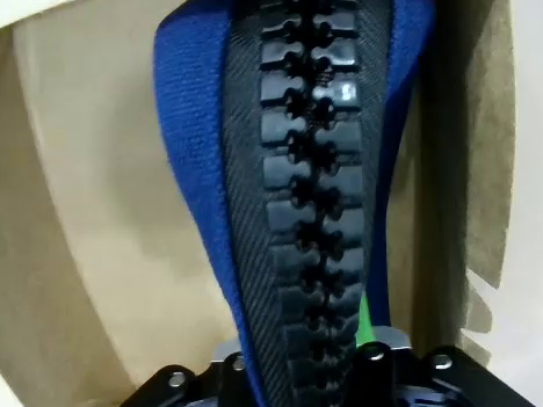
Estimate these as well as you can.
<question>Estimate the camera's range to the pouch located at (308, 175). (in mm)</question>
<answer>I'd estimate 66 mm.</answer>
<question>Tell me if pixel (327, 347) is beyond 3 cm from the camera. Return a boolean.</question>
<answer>true</answer>
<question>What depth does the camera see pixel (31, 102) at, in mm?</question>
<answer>It's roughly 174 mm from the lens.</answer>
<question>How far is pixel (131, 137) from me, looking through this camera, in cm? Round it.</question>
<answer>Depth: 18 cm.</answer>
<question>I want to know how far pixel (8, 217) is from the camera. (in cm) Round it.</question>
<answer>Pixel (8, 217) sits about 16 cm away.</answer>
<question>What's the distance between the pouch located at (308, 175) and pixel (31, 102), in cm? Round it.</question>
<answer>Close to 17 cm.</answer>
